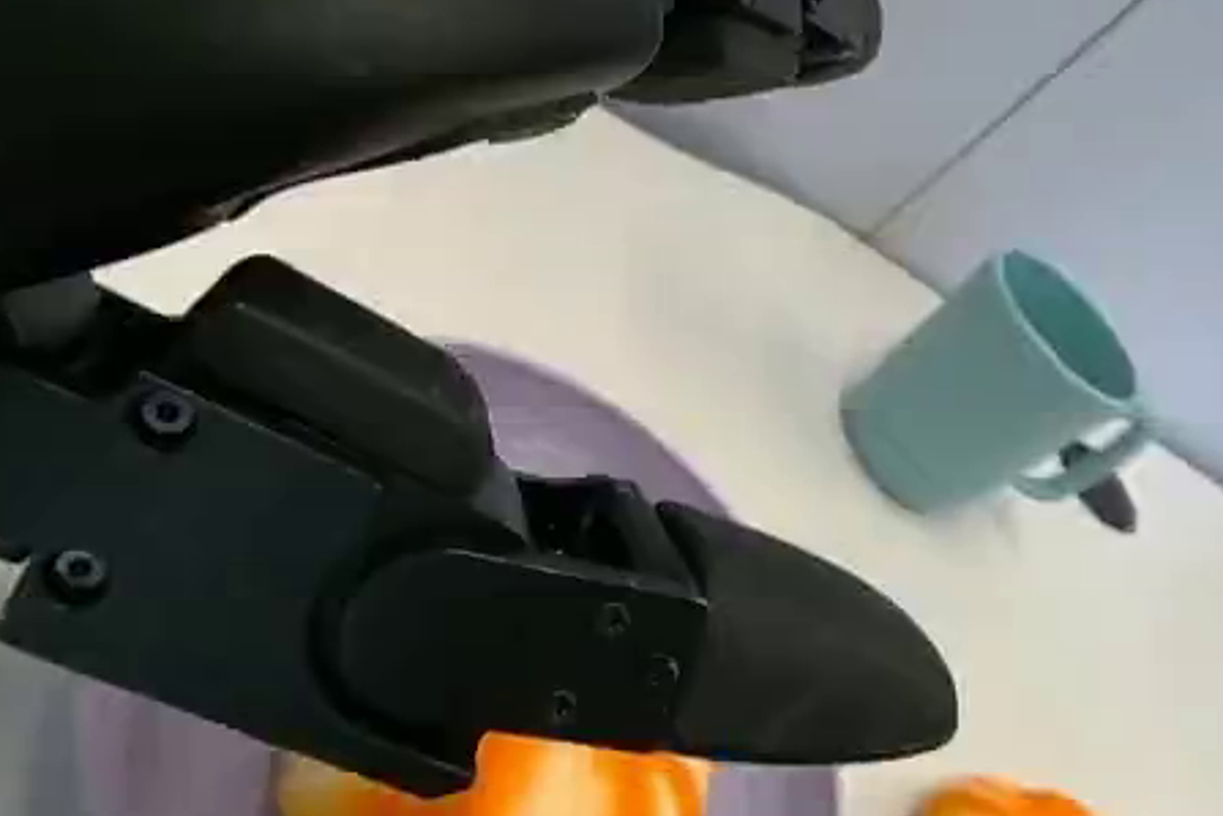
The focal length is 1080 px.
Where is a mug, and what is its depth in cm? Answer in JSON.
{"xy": [1019, 364], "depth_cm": 40.8}
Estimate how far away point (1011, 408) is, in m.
0.418
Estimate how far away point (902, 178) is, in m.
0.566
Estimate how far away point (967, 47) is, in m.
0.504
